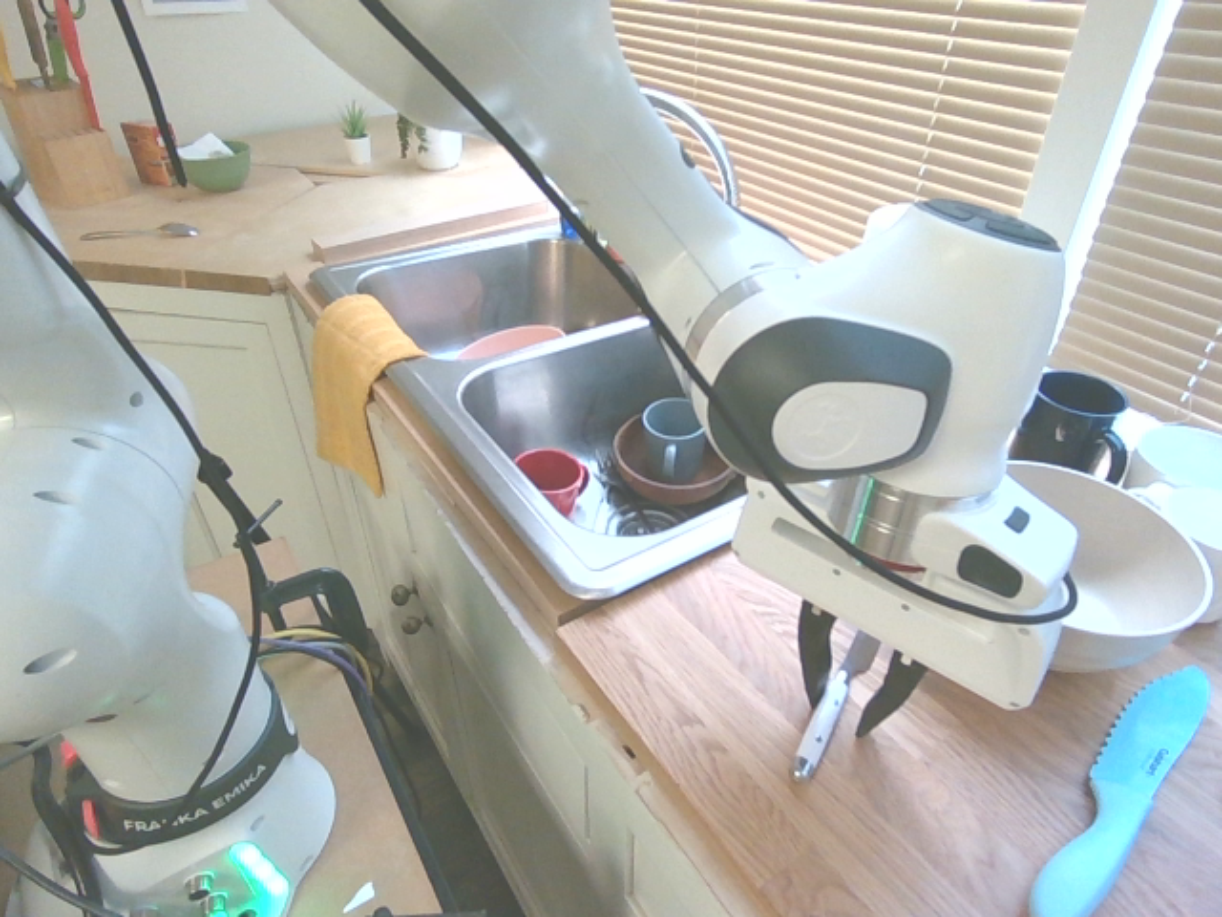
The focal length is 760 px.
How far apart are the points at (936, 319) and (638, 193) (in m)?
0.16
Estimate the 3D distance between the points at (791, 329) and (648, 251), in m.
0.12
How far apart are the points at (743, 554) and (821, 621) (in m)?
0.07
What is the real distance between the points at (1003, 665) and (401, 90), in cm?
39.8
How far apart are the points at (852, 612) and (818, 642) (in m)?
0.05
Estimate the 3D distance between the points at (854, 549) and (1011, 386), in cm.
12.9
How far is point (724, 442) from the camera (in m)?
0.35
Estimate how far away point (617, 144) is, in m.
0.37
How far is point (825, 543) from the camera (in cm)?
46.4
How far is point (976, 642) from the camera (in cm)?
41.4
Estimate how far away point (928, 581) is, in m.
0.42
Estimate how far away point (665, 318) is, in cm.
41.4
